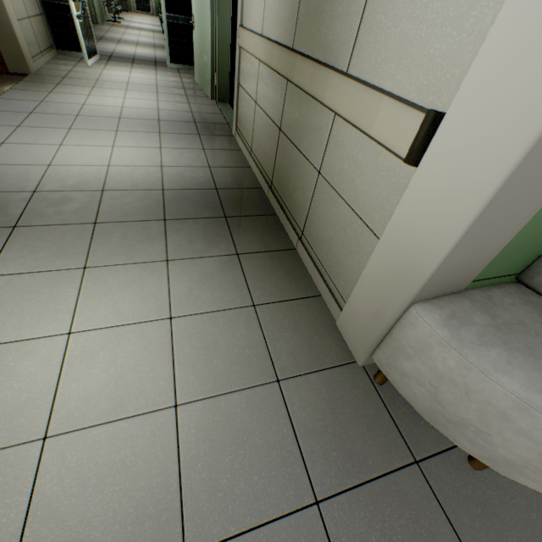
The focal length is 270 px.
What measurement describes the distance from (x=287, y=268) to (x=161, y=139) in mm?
2622

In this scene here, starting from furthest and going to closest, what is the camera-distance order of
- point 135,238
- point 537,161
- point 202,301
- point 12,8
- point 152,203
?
point 12,8 > point 152,203 > point 135,238 > point 202,301 > point 537,161

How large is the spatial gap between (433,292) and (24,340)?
195cm

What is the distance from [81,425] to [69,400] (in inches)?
5.5

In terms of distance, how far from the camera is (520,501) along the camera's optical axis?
117 cm

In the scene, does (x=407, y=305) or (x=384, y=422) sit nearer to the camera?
(x=407, y=305)

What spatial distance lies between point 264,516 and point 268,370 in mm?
572

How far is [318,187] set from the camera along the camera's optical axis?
5.89 ft

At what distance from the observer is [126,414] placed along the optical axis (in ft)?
3.91

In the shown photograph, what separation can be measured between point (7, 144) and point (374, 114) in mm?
3565

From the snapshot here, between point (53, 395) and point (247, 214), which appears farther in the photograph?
point (247, 214)

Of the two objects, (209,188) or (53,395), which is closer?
(53,395)

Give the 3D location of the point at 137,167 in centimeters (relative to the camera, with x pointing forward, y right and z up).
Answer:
(280, -138, 107)

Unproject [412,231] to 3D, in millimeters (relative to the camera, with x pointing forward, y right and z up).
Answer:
(1075, 563, 156)

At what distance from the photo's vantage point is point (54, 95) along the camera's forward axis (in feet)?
13.1

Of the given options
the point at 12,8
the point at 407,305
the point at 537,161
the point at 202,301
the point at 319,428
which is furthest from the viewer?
the point at 12,8

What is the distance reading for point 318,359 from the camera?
1.52 meters

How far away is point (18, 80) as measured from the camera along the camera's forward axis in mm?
4238

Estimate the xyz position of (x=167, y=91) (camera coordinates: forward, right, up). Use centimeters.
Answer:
(505, -193, 335)

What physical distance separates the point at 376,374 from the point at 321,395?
0.33 meters

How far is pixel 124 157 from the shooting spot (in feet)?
9.60

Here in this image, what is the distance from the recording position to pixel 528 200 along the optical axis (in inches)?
34.1

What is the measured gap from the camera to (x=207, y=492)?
104cm
